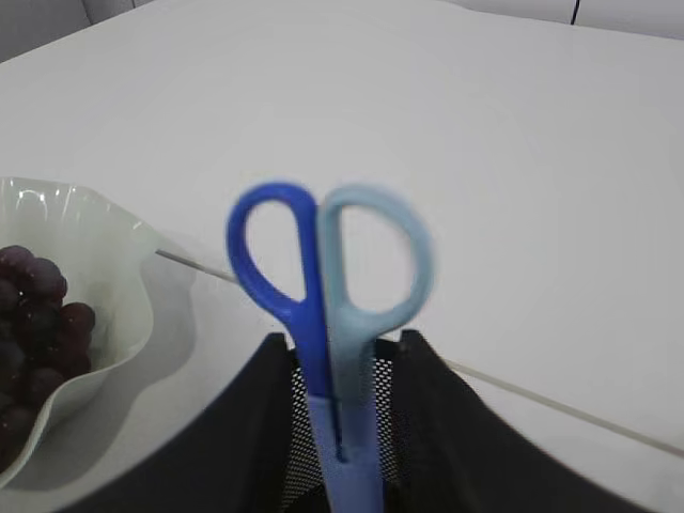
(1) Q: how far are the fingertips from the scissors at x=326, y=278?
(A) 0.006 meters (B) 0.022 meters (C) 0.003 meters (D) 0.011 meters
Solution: B
